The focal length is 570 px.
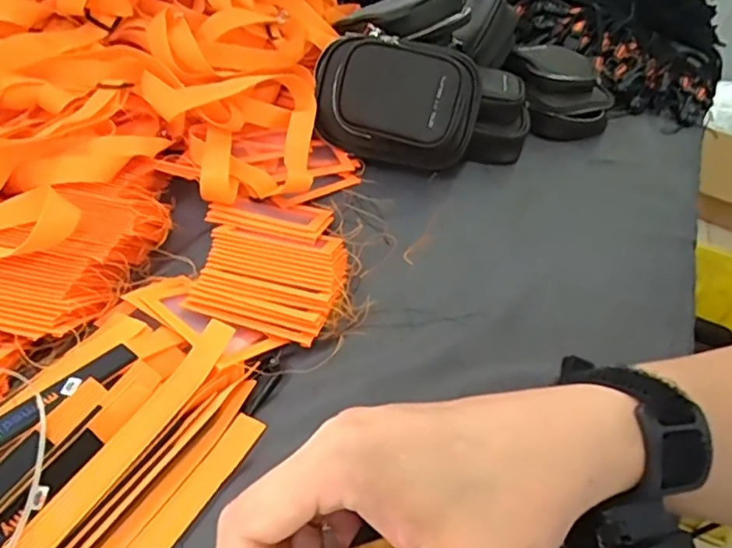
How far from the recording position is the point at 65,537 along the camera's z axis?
11.88 inches

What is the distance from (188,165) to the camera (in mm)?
549

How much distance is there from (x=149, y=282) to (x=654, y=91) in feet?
2.485

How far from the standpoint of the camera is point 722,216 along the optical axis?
6.199 ft

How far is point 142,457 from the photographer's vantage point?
13.56 inches

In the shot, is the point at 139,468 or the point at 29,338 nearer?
the point at 139,468

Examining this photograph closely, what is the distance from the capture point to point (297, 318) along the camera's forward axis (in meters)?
0.426

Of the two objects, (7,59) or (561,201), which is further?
(561,201)

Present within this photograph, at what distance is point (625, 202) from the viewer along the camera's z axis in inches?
24.68

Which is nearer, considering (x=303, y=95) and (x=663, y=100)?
(x=303, y=95)

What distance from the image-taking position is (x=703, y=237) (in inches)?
76.21

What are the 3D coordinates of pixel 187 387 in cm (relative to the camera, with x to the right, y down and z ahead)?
(-11.7, 7.4, 37.2)

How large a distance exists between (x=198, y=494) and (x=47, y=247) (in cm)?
22.4

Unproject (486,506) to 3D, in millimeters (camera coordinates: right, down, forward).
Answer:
(37, 71, 175)

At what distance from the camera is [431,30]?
67.7cm

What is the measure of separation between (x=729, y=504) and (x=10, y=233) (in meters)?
0.491

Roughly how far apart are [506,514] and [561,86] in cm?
66.2

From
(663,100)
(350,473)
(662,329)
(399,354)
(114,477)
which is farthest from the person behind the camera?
(663,100)

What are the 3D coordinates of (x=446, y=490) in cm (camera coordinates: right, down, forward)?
(2.5, 6.8, 17.7)

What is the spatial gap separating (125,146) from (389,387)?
0.326 meters

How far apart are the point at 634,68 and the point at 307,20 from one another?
483mm

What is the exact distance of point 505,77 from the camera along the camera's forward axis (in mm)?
655

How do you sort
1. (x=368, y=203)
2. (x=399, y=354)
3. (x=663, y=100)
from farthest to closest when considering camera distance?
(x=663, y=100) → (x=368, y=203) → (x=399, y=354)
